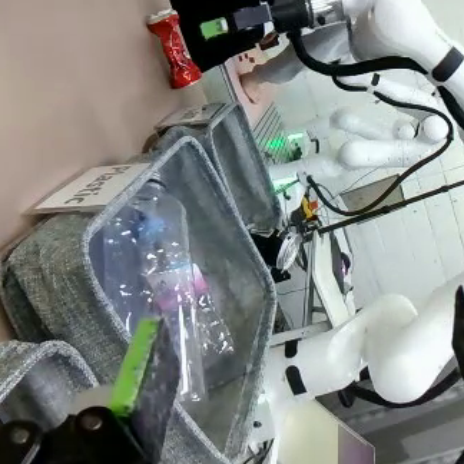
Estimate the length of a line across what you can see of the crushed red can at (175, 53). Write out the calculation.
Real span ~ 12.6 cm
Edges: (159, 12), (188, 85)
Apparent span = sqrt((188 - 159)**2 + (85 - 12)**2) = 79 px
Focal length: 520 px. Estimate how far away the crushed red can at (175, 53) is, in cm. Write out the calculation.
Depth = focal length * real span / apparent span = 520 * 12.6 / 79 = 82.9 cm
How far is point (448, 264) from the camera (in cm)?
363.1
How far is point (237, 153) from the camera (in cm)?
89.4
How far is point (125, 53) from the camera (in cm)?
67.4
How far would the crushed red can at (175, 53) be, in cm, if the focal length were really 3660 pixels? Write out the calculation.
Depth = focal length * real span / apparent span = 3660 * 12.6 / 79 = 583.7 cm
